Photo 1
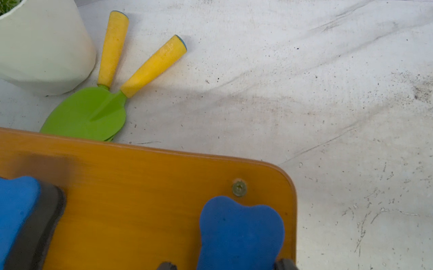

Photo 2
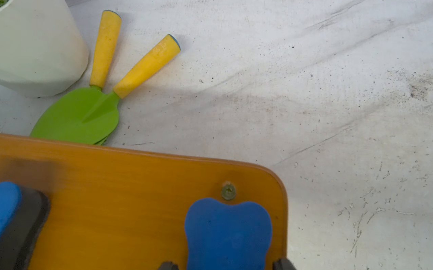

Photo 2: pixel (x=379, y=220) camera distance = 242mm.
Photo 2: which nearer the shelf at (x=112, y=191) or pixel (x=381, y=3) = The shelf at (x=112, y=191).
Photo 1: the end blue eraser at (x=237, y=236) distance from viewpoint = 94mm.
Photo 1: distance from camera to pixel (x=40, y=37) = 245mm.
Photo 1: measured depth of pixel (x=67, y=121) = 286mm.
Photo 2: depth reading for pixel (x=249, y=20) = 355mm.
